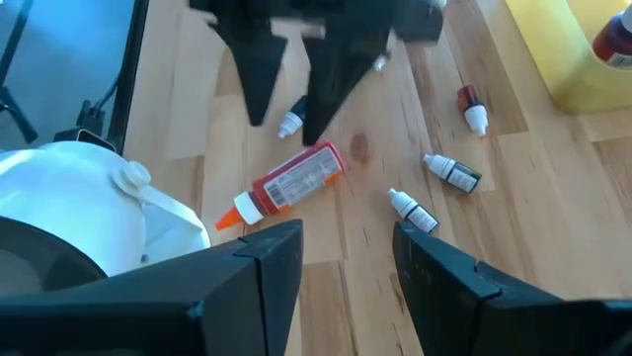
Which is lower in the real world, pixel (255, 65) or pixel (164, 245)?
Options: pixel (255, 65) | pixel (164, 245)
pixel (164, 245)
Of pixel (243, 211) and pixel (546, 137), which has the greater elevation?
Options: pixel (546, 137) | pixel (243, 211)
pixel (243, 211)
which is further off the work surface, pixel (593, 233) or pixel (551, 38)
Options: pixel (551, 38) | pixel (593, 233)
pixel (551, 38)
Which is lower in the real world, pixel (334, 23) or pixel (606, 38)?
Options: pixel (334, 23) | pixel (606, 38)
pixel (606, 38)
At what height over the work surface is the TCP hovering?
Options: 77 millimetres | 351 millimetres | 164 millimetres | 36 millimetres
164 millimetres
